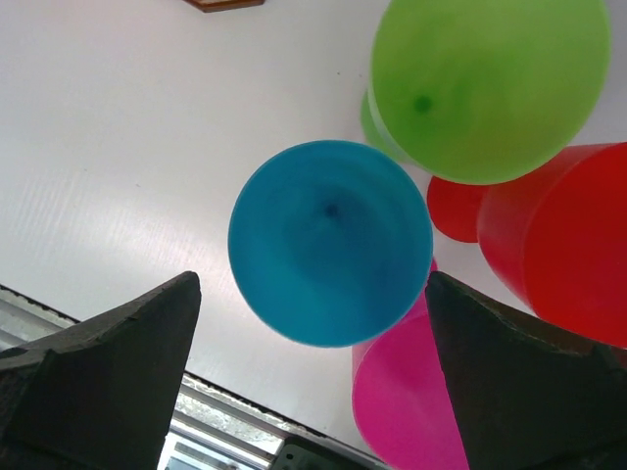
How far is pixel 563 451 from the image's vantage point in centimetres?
7.1

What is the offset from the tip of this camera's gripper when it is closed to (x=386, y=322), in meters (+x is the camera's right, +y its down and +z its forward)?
(0.031, 0.020, 0.012)

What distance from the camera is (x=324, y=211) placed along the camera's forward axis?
26.0 cm

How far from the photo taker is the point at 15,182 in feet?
1.07

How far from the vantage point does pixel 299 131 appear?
12.07 inches

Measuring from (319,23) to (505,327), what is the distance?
10.81 inches

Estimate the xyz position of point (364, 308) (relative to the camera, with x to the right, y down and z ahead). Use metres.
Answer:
(0.023, 0.035, 0.180)

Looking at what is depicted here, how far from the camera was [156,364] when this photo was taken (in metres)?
0.11

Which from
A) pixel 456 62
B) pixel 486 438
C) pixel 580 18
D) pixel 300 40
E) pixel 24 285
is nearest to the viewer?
pixel 486 438

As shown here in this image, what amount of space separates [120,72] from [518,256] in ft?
1.03

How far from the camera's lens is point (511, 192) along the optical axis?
0.561ft

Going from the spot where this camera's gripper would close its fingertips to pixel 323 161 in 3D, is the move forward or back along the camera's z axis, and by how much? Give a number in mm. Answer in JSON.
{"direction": "forward", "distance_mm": 20}

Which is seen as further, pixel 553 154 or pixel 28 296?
pixel 28 296

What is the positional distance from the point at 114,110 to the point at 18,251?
157 millimetres

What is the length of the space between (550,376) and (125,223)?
1.093ft

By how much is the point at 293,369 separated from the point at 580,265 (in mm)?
259

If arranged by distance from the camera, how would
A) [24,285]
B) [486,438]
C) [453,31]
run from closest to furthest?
[486,438] < [453,31] < [24,285]

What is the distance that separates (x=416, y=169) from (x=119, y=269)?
0.27 meters

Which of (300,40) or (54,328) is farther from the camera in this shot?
(54,328)

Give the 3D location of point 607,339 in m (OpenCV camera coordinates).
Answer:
(0.123, 0.044, 0.159)

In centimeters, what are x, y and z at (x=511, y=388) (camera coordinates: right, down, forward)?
(4.4, 3.5, 8.5)

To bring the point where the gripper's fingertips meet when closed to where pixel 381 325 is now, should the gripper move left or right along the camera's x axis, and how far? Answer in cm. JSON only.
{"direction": "right", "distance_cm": 2.9}

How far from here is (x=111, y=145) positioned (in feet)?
1.04

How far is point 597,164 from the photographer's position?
0.14 metres

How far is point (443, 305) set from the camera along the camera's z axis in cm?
12.9

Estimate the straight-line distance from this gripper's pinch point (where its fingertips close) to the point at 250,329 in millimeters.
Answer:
213
